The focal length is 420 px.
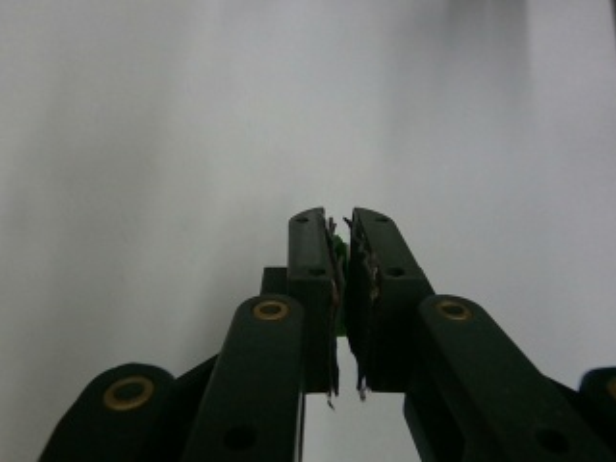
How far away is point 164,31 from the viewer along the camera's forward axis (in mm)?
170

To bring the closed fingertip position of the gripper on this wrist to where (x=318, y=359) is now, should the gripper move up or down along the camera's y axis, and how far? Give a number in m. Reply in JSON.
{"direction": "down", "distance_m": 0.017}

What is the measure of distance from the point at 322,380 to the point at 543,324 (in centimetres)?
11.4

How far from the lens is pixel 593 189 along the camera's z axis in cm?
17.7

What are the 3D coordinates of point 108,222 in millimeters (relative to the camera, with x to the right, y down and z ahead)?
(-70, -3, 145)

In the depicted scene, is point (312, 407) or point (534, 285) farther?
point (534, 285)

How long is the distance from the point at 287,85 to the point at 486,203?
0.093 meters

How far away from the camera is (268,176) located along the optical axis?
0.158 meters

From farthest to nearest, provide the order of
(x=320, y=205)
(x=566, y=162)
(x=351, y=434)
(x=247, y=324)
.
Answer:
(x=566, y=162) > (x=320, y=205) > (x=351, y=434) > (x=247, y=324)

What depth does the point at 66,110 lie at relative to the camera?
155 mm

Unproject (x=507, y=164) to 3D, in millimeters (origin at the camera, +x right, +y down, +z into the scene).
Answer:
(82, -27, 174)

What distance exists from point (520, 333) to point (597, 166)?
0.084m

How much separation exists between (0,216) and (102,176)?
36mm

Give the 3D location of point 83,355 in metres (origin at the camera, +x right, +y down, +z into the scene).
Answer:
(-0.072, 0.040, 0.132)

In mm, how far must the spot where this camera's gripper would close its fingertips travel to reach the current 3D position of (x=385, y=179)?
63

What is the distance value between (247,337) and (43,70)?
152mm

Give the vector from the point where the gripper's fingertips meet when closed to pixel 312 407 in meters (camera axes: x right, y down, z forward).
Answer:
(-0.005, 0.050, 0.024)

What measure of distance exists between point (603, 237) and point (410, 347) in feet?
0.445

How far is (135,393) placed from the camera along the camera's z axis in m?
0.059

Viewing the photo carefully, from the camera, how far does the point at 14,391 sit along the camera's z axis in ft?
0.414

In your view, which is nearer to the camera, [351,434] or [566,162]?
[351,434]

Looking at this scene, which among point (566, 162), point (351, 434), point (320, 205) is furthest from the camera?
point (566, 162)

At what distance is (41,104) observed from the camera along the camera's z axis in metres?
0.154

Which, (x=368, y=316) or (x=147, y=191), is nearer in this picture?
(x=368, y=316)

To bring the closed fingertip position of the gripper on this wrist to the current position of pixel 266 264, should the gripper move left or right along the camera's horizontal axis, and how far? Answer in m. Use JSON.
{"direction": "left", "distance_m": 0.022}

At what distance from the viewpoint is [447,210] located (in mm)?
165

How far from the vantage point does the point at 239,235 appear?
0.150 meters
